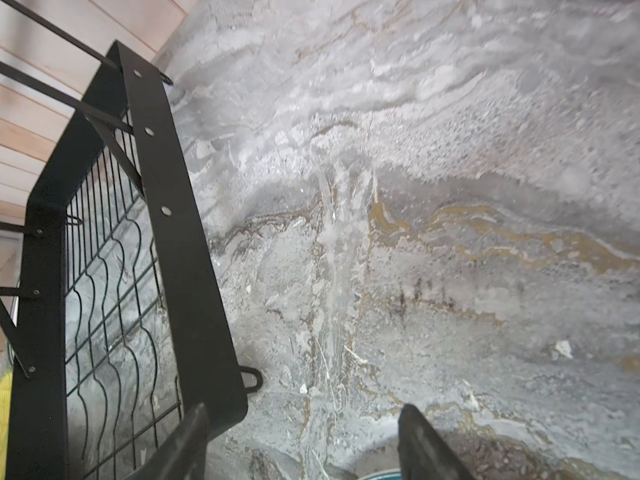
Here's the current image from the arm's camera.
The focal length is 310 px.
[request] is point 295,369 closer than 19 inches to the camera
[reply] yes
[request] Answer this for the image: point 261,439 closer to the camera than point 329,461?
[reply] no
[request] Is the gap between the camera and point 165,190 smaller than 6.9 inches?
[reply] no
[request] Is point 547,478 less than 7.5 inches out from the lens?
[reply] yes
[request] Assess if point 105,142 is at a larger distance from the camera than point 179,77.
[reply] no
